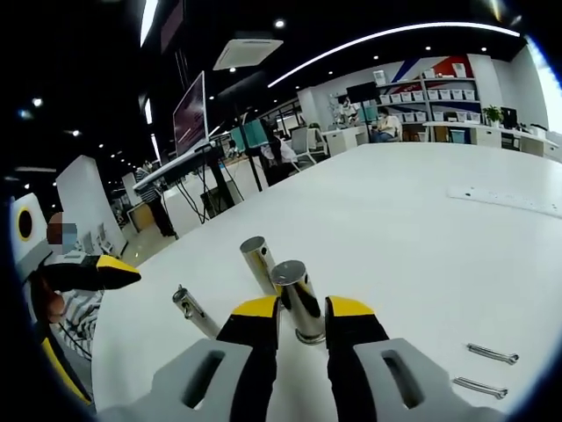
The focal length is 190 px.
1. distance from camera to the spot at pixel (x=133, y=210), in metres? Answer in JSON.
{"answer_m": 3.631}
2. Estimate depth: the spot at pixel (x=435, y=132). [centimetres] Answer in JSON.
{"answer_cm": 306.2}
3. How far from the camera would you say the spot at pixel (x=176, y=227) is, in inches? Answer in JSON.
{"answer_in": 63.7}
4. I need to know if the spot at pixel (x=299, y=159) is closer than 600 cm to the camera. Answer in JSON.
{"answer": true}
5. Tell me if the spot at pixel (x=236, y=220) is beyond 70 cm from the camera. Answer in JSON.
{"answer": false}
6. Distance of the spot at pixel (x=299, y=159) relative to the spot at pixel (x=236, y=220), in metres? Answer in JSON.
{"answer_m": 2.184}
